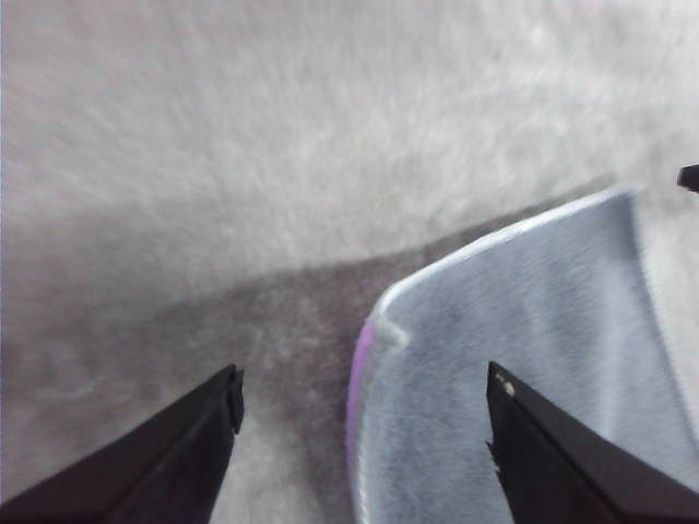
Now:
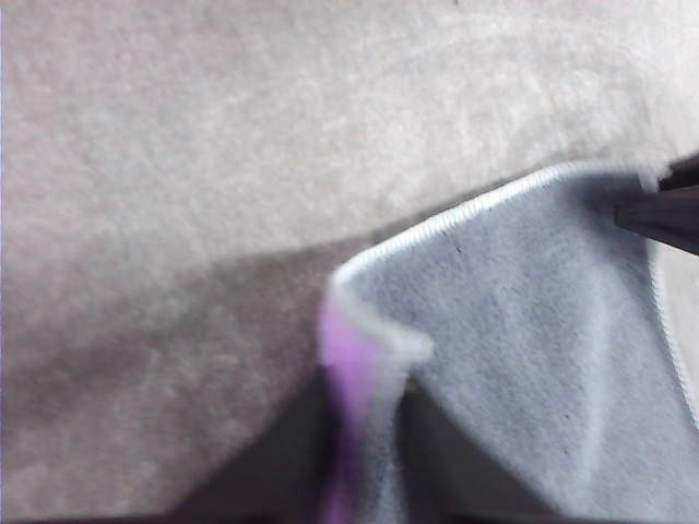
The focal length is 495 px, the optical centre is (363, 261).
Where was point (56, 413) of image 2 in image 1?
[192, 371]
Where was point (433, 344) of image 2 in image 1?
[470, 344]
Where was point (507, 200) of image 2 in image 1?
[536, 227]
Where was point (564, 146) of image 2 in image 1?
[584, 182]
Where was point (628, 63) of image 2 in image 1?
[644, 110]
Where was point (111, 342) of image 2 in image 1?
[231, 320]
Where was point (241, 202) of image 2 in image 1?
[326, 217]
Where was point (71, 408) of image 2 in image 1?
[202, 369]
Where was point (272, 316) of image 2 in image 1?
[346, 310]
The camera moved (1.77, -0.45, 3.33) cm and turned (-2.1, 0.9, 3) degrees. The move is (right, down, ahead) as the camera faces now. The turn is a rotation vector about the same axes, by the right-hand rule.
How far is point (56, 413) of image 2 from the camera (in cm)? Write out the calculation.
Match in image 1: (192, 371)
Lens distortion: small
Without the rotation = (192, 371) rotated by (2.1, -0.9, -3) degrees = (190, 362)
Parallax in x = 190 - 56 = 134 px
Pixels from centre = 190 - 363 = -173 px
Depth = (focal length × move right - pixels from centre × move ahead) / parallax = (495 × 1.77 - (-173) × 3.33) / 134 = (876.15 - (-576.09)) / 134 = 1452.24 / 134 = 10.8 cm
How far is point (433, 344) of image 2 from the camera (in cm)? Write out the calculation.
Match in image 1: (470, 344)
Lens distortion: small
Without the rotation = (470, 344) rotated by (2.1, -0.9, -3) degrees = (465, 320)
Parallax in x = 465 - 433 = 32 px
Pixels from centre = 465 - 363 = 102 px
Depth = (focal length × move right - pixels from centre × move ahead) / parallax = (495 × 1.77 - 102 × 3.33) / 32 = (876.15 - 339.66) / 32 = 536.49 / 32 = 16.8 cm
